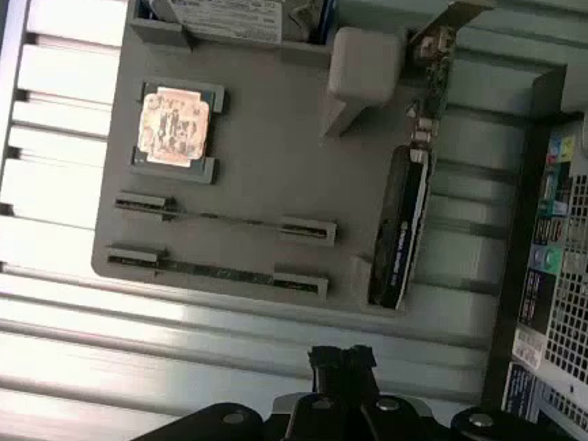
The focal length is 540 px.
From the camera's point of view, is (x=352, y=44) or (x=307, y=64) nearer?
(x=352, y=44)

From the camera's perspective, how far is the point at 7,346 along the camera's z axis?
0.373 metres

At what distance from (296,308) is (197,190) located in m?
0.106

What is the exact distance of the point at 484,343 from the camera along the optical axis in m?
0.374

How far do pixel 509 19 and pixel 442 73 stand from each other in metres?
0.115

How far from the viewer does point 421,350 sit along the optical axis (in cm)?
37.5

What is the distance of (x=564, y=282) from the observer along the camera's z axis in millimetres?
311

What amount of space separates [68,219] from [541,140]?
32.5 cm

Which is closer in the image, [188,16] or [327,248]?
[188,16]

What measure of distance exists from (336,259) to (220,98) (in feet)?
0.430

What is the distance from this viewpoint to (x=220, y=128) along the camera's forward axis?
35.7 centimetres

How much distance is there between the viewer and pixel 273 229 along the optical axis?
35.7 cm

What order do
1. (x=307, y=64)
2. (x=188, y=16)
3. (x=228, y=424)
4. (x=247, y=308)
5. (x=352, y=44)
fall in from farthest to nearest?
(x=247, y=308) → (x=307, y=64) → (x=188, y=16) → (x=352, y=44) → (x=228, y=424)

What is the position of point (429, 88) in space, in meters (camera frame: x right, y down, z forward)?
(0.079, -0.077, 0.309)

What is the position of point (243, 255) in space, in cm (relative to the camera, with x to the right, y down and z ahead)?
(-3.4, 2.4, 36.1)

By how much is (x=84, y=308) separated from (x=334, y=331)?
6.87 inches

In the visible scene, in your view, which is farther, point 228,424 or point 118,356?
point 118,356

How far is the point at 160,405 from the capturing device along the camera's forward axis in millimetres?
376

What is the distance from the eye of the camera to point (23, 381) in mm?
375

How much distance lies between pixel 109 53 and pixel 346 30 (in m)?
0.208

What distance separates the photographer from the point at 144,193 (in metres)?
0.357

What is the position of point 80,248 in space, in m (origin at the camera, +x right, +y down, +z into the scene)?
(-0.148, 0.020, 0.370)

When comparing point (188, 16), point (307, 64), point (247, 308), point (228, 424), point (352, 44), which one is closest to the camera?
point (228, 424)
